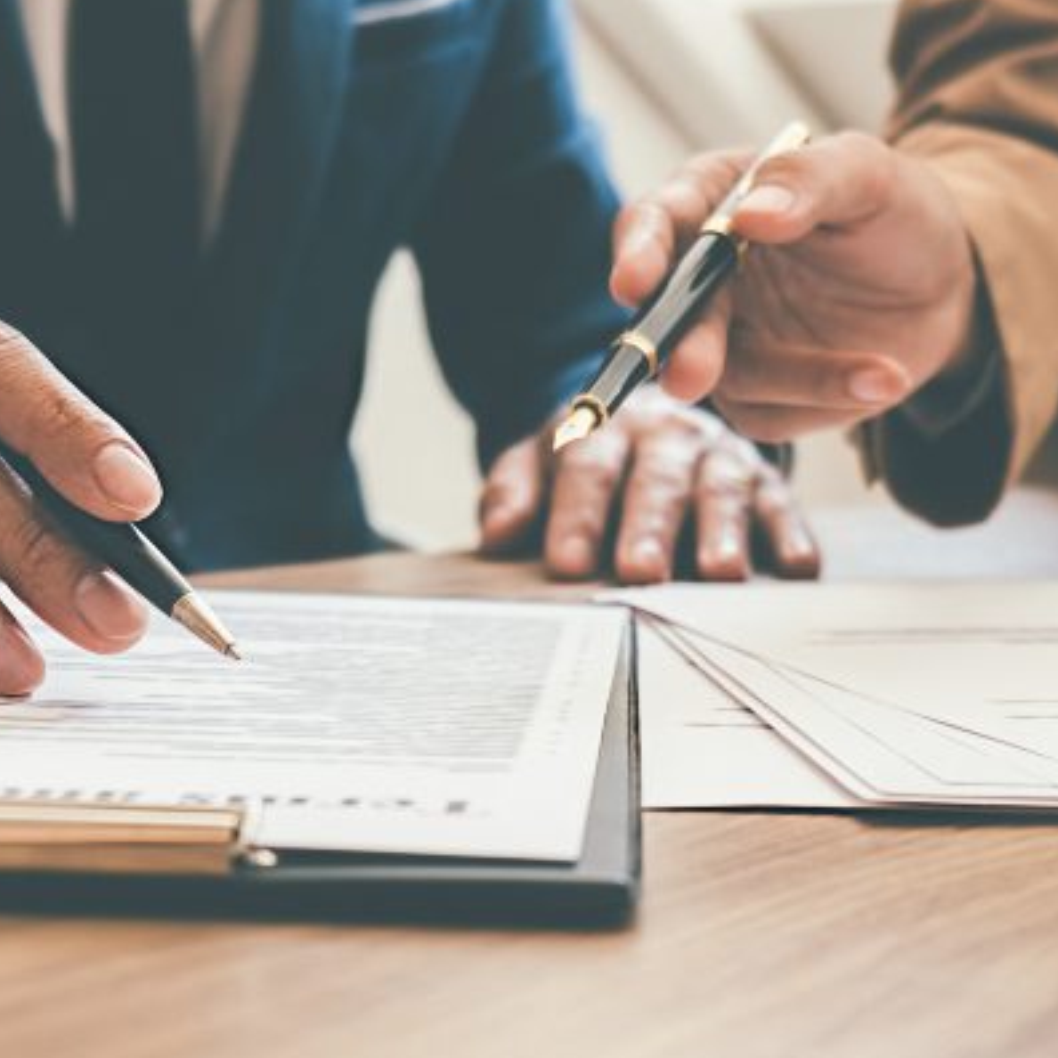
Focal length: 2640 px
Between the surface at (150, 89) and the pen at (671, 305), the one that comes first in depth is the pen at (671, 305).
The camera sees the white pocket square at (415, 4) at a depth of 1252 mm.
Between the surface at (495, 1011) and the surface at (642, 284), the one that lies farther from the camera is the surface at (642, 284).
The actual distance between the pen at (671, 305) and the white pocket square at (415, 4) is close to 468 mm.
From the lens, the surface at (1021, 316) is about 1026 mm away.
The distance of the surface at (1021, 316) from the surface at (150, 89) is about 375 mm.
